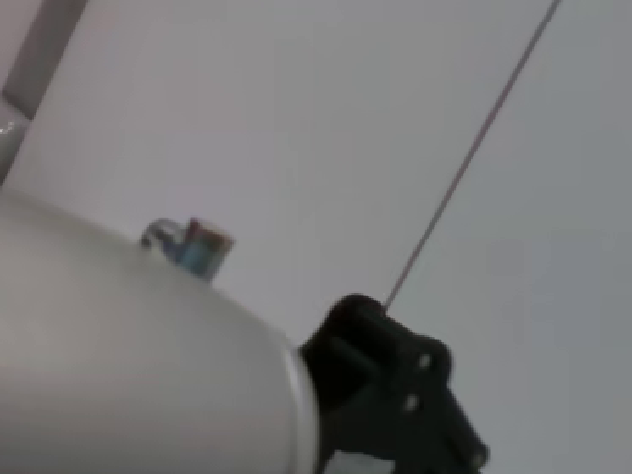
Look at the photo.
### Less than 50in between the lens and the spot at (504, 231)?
yes

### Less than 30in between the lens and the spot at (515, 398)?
yes

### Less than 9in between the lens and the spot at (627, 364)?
no

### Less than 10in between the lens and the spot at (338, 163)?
no

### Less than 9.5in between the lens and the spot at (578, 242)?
no

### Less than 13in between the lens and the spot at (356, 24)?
no

